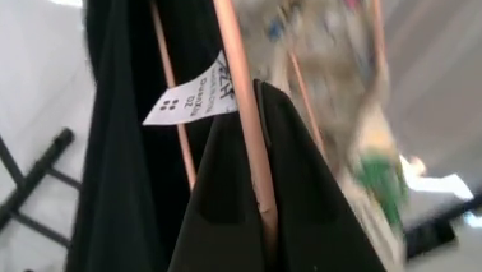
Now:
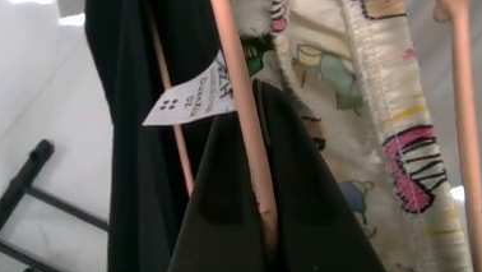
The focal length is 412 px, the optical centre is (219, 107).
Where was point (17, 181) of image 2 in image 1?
[40, 163]
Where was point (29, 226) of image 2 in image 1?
[49, 203]
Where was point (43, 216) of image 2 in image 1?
[62, 194]
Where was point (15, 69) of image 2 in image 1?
[43, 66]
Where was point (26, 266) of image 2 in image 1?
[45, 238]
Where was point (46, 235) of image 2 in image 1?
[64, 212]
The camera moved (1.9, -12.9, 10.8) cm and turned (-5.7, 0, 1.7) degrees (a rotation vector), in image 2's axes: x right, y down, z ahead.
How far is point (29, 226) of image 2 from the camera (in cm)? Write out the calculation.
In image 1: (49, 203)
Lens distortion: small
With the camera's turn undone = (49, 203) rotated by (5.7, 0, -1.7) degrees = (54, 166)
Parallax in y = 166 - 226 = -60 px
Pixels from centre = 166 - 107 = 59 px
Depth = (focal length · move down - pixels from centre · move ahead) / parallax = (412 · (-12.9) - 59 · 10.8) / (-60) = (-5314.8 - 637.2) / (-60) = -5952 / (-60) = 99.2 cm
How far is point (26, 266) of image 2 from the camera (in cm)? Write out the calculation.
In image 1: (45, 238)
Lens distortion: small
With the camera's turn undone = (45, 238) rotated by (5.7, 0, -1.7) degrees = (53, 199)
Parallax in y = 199 - 266 = -67 px
Pixels from centre = 199 - 107 = 92 px
Depth = (focal length · move down - pixels from centre · move ahead) / parallax = (412 · (-12.9) - 92 · 10.8) / (-67) = (-5314.8 - 993.6) / (-67) = -6308.4 / (-67) = 94.2 cm
